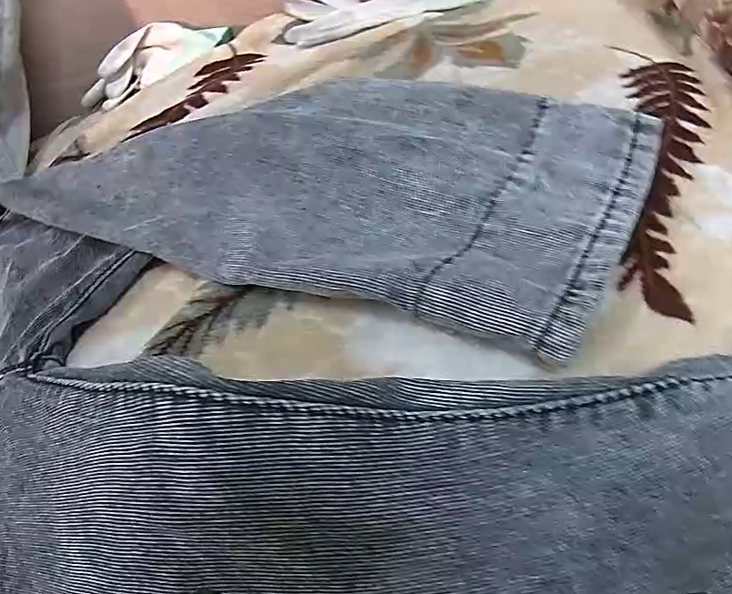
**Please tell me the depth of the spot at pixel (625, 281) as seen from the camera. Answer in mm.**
about 214 mm

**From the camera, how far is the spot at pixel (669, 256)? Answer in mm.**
about 217 mm

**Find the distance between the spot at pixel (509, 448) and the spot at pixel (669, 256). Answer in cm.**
about 12.4 cm

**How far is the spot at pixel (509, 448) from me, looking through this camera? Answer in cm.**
about 15.9 cm

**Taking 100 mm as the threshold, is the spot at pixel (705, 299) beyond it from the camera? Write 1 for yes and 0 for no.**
1

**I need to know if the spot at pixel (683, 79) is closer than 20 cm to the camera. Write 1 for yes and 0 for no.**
0

